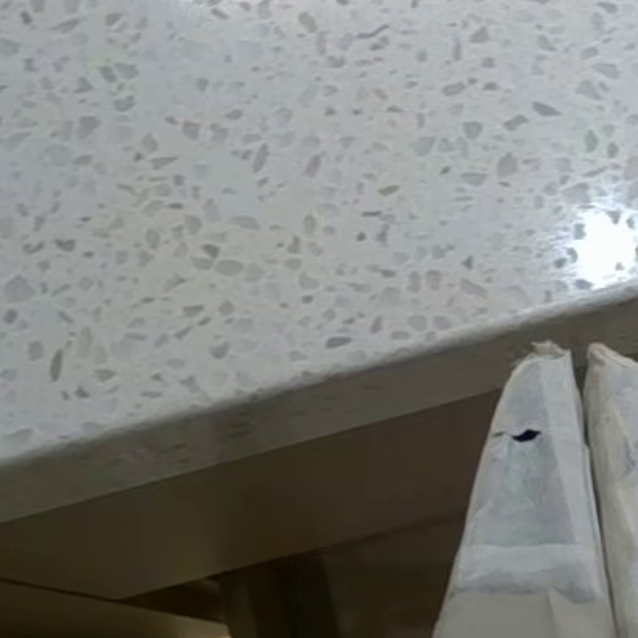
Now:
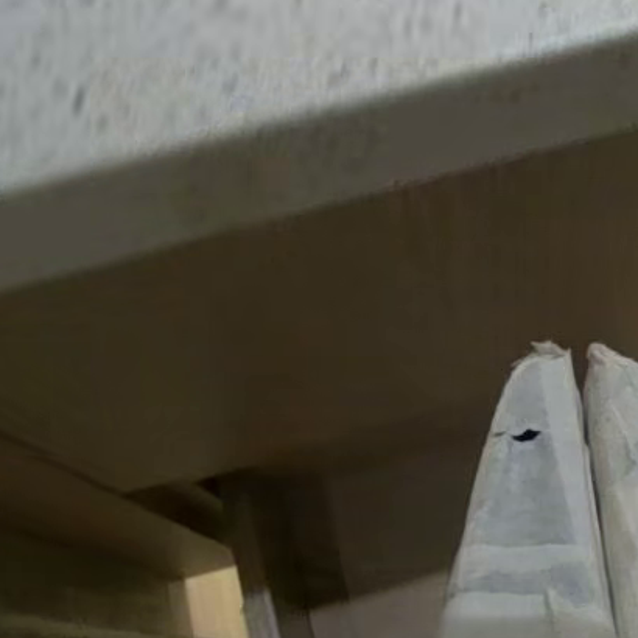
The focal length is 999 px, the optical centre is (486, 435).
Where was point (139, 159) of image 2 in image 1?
[122, 433]
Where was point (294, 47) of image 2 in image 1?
[291, 304]
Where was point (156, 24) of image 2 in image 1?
[141, 275]
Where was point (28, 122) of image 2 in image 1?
[2, 389]
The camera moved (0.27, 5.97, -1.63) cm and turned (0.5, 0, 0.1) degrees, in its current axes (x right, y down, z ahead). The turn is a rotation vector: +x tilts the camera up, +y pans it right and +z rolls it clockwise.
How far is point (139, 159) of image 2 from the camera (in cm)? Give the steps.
In image 1: (122, 433)
Lens distortion: small
Without the rotation = (122, 433) rotated by (-0.5, 0, -0.1) degrees = (122, 442)
Disparity in y = 442 - 159 = 283 px
Pixels from centre = 442 - 435 = 7 px
Depth = (focal length × move down - pixels from centre × move ahead) / disparity = (999 × 5.97 - 7 × (-1.63)) / 283 = (5964.03 - (-11.41)) / 283 = 5975.44 / 283 = 21.1 cm
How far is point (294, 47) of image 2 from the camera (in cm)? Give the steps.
In image 1: (291, 304)
Lens distortion: small
Without the rotation = (291, 304) rotated by (-0.5, 0, -0.1) degrees = (291, 313)
Disparity in y = 313 - 47 = 266 px
Pixels from centre = 313 - 435 = -122 px
Depth = (focal length × move down - pixels from centre × move ahead) / disparity = (999 × 5.97 - (-122) × (-1.63)) / 266 = (5964.03 - 198.86) / 266 = 5765.17 / 266 = 21.7 cm
